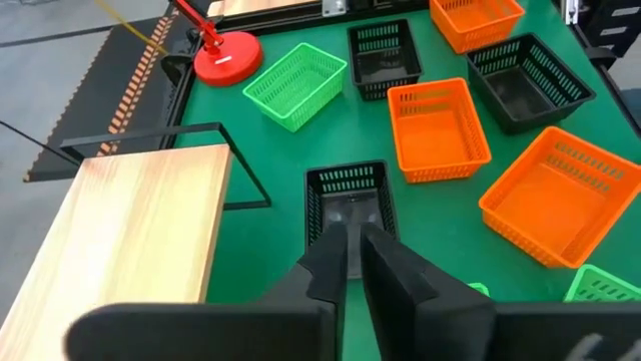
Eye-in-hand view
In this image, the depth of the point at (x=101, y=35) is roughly 2.618 m.
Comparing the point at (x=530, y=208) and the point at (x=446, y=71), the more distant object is the point at (x=446, y=71).
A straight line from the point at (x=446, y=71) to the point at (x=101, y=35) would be 3.043 m long.
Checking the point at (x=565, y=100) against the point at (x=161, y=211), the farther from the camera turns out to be the point at (x=565, y=100).
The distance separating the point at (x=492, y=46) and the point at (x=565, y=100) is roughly 0.141 m.
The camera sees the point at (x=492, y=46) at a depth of 0.531 m.
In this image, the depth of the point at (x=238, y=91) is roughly 0.657 m.
